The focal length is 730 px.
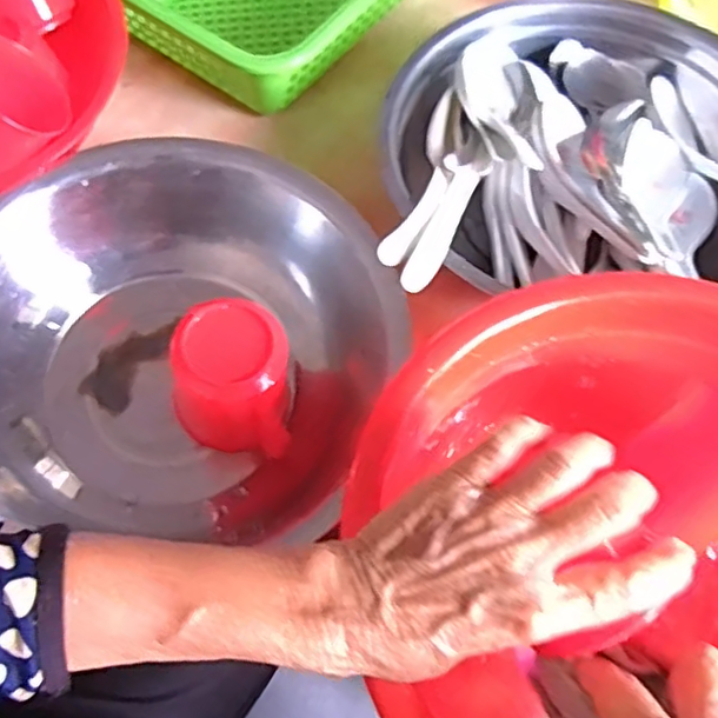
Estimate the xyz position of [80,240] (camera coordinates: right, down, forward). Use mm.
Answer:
(-188, -79, 470)

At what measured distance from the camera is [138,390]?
0.465 metres

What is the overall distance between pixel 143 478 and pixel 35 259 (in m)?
0.162

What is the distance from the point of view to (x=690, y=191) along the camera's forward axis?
53.8 centimetres

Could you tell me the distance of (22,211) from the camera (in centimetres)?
44.0

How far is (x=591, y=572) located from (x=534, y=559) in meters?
0.024

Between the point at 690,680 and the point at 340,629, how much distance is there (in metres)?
0.137

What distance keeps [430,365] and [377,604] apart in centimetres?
14.0

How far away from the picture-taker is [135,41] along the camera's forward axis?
1.886 feet

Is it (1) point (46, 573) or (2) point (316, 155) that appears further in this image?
(2) point (316, 155)

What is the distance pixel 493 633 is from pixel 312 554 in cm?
7.5

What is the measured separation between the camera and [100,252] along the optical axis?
47.9 cm

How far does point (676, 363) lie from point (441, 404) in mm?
132

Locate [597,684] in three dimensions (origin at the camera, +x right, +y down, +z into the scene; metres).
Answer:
(0.091, 0.130, 0.308)

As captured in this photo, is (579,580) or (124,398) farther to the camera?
(124,398)

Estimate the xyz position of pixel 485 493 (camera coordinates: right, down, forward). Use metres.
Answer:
(0.048, 0.054, 0.304)

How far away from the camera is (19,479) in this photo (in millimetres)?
395

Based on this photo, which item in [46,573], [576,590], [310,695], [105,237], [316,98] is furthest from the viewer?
[310,695]

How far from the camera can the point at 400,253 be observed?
0.442m

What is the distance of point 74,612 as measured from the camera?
0.266 metres

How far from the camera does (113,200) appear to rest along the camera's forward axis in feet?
1.532

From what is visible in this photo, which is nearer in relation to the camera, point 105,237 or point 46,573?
point 46,573

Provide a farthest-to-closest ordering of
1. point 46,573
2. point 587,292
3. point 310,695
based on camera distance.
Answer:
point 310,695, point 587,292, point 46,573
